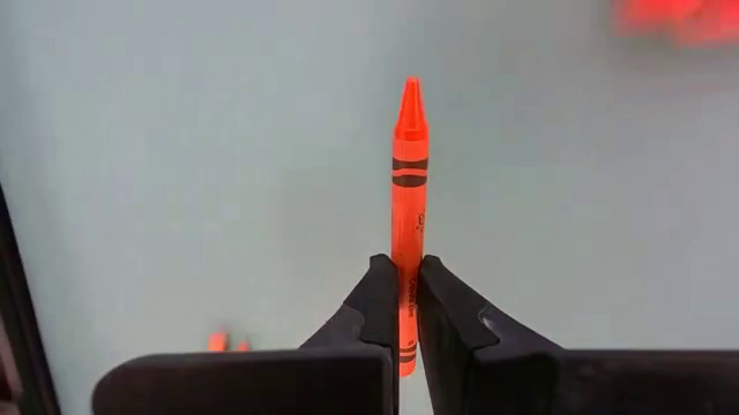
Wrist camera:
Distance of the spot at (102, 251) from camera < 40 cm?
Yes.

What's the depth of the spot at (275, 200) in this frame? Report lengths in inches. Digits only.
7.0

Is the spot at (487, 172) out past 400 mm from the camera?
No.

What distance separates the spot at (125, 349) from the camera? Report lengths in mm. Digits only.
212

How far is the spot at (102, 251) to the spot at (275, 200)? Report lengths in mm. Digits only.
105

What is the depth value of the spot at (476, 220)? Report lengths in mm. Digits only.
167

